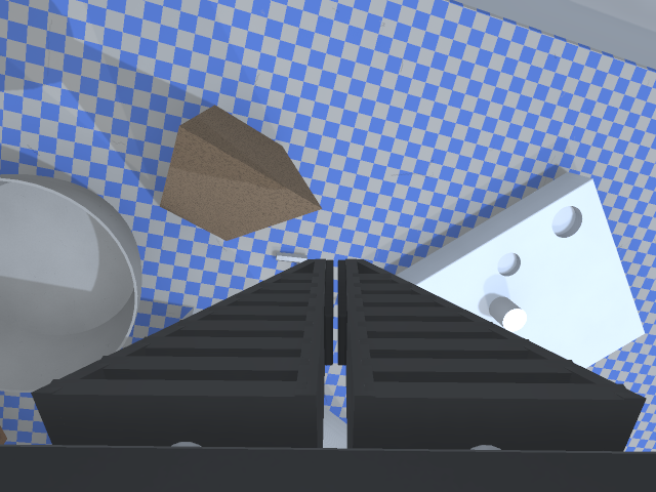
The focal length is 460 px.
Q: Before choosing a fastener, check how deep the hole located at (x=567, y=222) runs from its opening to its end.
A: 7 mm.
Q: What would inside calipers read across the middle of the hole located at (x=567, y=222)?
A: 22 mm.
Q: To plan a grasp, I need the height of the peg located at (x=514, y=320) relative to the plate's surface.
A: 19 mm.
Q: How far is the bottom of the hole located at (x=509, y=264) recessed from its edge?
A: 5 mm.
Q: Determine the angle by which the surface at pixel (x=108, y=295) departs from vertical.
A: 90 degrees.
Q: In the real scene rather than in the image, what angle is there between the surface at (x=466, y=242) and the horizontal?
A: 90 degrees.
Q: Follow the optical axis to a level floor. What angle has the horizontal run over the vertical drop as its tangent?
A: 21 degrees.
